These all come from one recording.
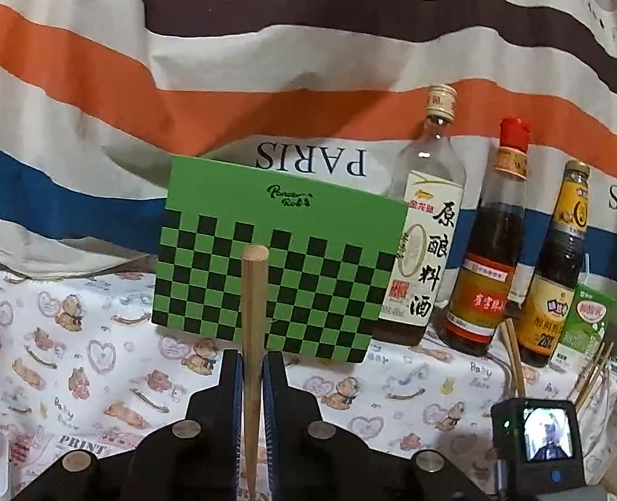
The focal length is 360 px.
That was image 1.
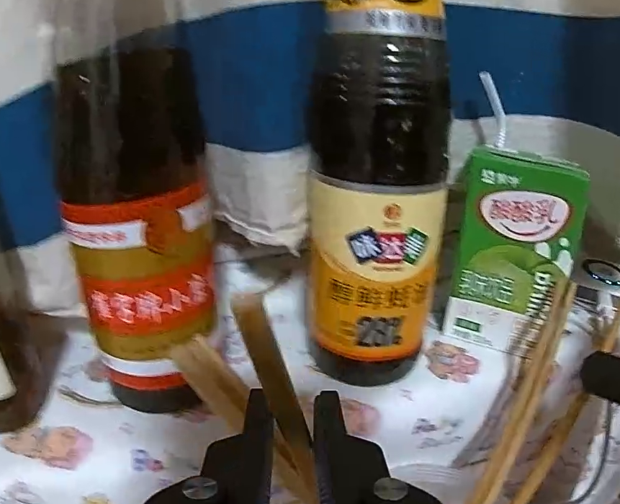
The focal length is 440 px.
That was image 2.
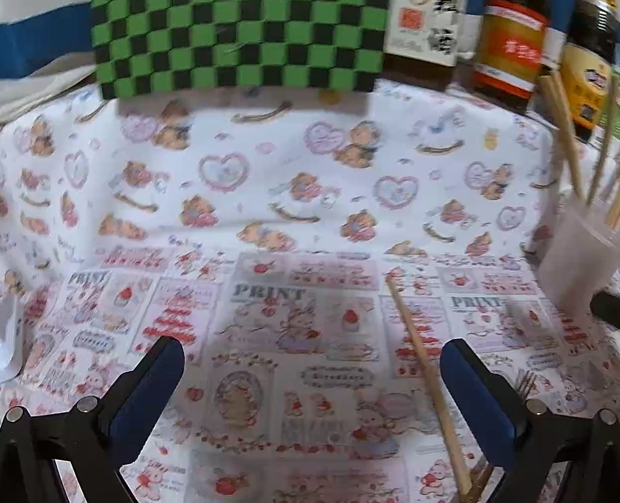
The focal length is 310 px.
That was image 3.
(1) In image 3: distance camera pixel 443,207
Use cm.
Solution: The distance from the camera to pixel 443,207 is 24.5 cm.
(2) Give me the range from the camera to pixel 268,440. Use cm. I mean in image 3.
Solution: Pixel 268,440 sits 14.2 cm from the camera.
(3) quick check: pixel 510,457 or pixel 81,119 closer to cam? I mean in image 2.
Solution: Comparing pixel 510,457 with pixel 81,119, the nearer to the camera is pixel 81,119.
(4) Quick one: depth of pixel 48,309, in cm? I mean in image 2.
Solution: The camera is separated from pixel 48,309 by 19.1 cm.
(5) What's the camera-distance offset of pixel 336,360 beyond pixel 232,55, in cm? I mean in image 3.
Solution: The front-to-back separation from pixel 232,55 back to pixel 336,360 is 4.8 cm.
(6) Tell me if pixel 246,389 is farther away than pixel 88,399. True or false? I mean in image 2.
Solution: false
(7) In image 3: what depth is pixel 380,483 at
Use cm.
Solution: The distance from the camera to pixel 380,483 is 12.5 cm.
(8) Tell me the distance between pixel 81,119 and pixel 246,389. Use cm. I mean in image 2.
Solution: Between pixel 81,119 and pixel 246,389, the distance is 11.4 cm.
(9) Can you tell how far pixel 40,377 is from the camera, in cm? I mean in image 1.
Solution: Seen from the camera, pixel 40,377 lies at a depth of 27.3 cm.
